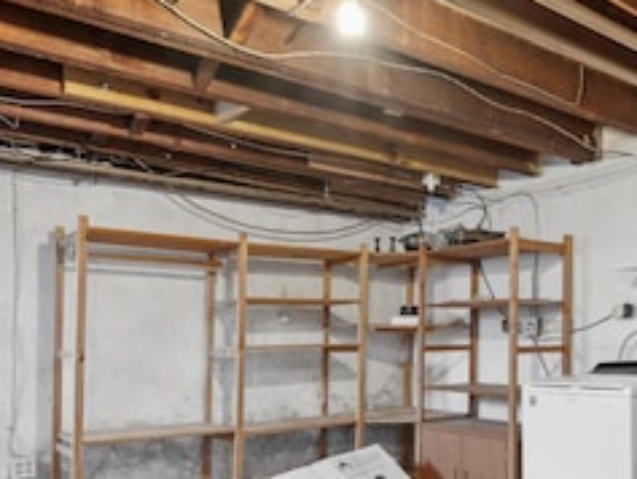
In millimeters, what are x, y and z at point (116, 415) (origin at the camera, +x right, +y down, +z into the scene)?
(-1178, 1106, 4539)

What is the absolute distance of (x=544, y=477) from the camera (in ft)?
10.6

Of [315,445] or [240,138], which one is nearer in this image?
[240,138]

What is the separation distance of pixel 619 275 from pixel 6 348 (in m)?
3.52

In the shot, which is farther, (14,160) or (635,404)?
(14,160)

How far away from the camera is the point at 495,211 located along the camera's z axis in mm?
4899

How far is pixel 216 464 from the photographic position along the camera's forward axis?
4.77 m

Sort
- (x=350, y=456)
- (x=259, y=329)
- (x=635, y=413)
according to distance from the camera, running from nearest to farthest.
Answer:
1. (x=635, y=413)
2. (x=350, y=456)
3. (x=259, y=329)

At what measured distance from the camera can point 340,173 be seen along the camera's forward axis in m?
4.44

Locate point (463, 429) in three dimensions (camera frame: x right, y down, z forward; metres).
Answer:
(0.96, 1.24, 4.37)

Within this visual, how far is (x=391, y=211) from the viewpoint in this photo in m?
5.48

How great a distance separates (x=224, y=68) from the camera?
126 inches

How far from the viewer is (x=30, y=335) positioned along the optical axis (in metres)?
4.40

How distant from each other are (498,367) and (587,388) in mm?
1613

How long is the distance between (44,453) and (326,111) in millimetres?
2600

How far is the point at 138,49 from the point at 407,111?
1.09 metres

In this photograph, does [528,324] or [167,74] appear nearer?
[167,74]

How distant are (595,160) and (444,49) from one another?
1.83 metres

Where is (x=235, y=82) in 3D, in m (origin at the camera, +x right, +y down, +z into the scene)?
(-0.31, -0.64, 3.24)

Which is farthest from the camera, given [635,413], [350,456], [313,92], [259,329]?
[259,329]

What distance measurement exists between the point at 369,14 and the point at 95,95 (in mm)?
1353

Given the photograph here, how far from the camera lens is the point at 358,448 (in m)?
4.40

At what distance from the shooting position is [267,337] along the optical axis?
5.04 m
